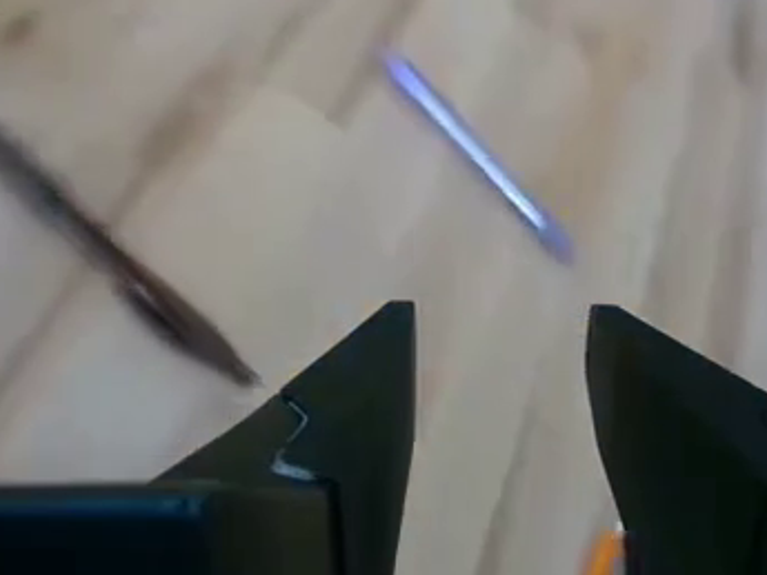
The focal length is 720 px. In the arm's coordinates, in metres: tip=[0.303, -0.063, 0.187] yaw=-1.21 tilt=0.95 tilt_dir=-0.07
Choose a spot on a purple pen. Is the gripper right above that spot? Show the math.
Purple pen: at (403, 72)
Where the gripper would land: (201, 475)
Error right in the image ≈ 0.065 m
Error up in the image ≈ 0.189 m
Image right, in the arm's axes = (cos(yaw), sin(yaw)) = (cos(-1.21), sin(-1.21)) = (0.353, -0.936)
Image up, in the arm's axes = (-sin(yaw), cos(yaw)) = (0.936, 0.353)
Move = error right · image right + error up · image up = 0.065 · (0.353, -0.936) + 0.189 · (0.936, 0.353) = (0.200, 0.006) m
Goal = tip + move = (0.303, -0.063) + (0.200, 0.006) = (0.503, -0.057) m
Length of the move = √(0.200² + 0.006²) = 0.200 m
Lined up (within 0.02 m)? 0.200 ≥ 0.02, so no
